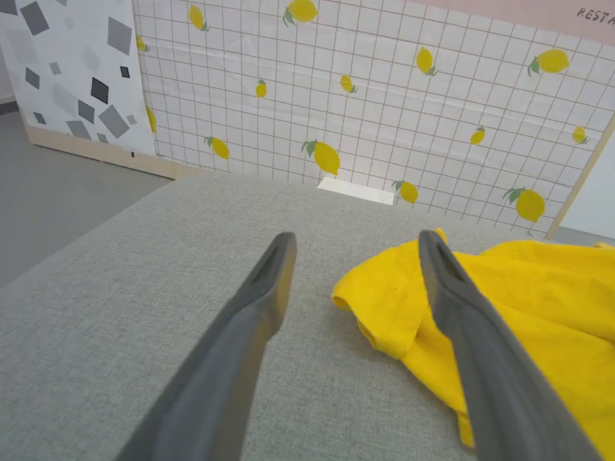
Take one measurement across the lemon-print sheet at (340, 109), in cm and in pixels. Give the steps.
Actual size ≈ 123.5 cm
Edge pixels: (145, 98), (606, 125)
Apparent size = √((606 − 145)² + (125 − 98)²) = 462 px
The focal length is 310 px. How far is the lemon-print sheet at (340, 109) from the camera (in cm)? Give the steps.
Depth = focal length × actual size ÷ apparent size = 310 × 123.5 ÷ 462 = 82.9 cm
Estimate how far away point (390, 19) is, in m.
0.699
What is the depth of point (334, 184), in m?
0.898
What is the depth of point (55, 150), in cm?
111.3
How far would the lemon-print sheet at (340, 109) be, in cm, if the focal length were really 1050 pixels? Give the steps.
Depth = focal length × actual size ÷ apparent size = 1050 × 123.5 ÷ 462 = 280.7 cm
